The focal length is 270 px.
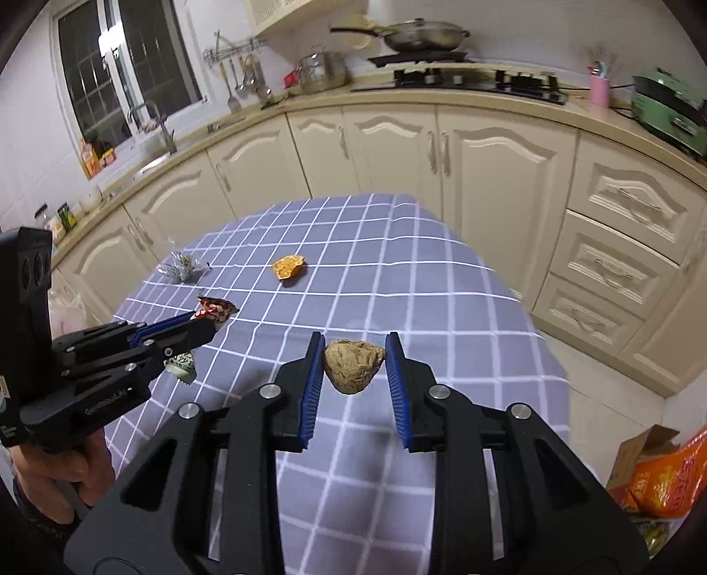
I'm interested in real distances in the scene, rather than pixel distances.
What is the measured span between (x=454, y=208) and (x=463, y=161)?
181mm

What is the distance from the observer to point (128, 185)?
0.862 meters

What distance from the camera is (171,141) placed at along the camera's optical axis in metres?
1.135

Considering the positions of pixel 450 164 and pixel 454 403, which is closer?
pixel 454 403

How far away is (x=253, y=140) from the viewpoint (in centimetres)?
111.0

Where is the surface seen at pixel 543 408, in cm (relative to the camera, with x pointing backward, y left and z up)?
(-13.2, -12.4, -9.0)

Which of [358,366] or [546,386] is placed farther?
[546,386]

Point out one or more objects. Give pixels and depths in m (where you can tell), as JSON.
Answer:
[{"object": "wrapper", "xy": [217, 308], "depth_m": 0.167}, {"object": "orange bag", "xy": [663, 482]}]

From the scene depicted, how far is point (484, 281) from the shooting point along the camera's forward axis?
224 mm

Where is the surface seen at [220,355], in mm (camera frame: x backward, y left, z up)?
(-225, 126, -77)

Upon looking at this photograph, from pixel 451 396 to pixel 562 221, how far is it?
755mm

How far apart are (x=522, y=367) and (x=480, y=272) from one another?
0.102 metres

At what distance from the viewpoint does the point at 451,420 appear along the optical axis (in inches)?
2.63

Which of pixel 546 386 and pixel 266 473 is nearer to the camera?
pixel 266 473

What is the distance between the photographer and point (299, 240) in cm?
33.1

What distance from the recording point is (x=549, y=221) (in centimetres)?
61.4

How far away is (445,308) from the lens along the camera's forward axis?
8.37 inches

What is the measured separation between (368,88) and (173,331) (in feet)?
3.469
